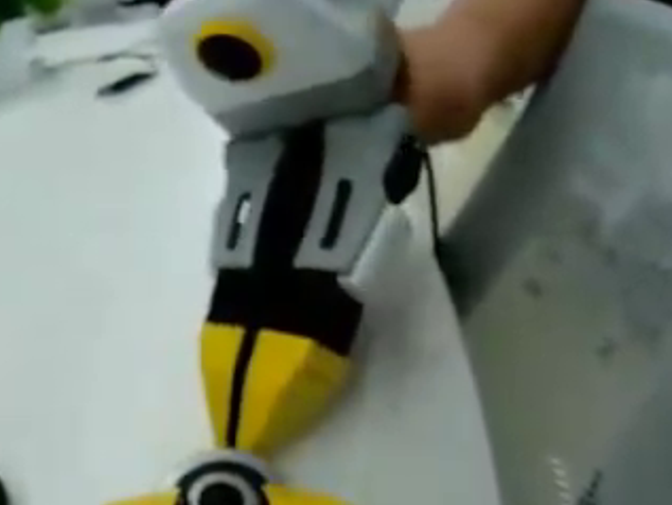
Operator: Which one is deeper in the image, the surface at 181,168 or the surface at 168,28?
Robot: surface at 181,168
Operator: What's the depth to the surface at 380,285 in cm? No need to be exact. Digits only.
Robot: 24
Operator: depth check: the surface at 382,117 beyond the surface at 225,453? Write 1 for yes and 0 for no.
Robot: 1
Operator: Check whether the distance from the camera to the surface at 193,406 is below 10 centimetres. Write 1 for yes and 0 for no.
Robot: 0
Operator: Estimate depth: the surface at 151,410. In cm, please. No need to be exact. Digits only.
Robot: 15
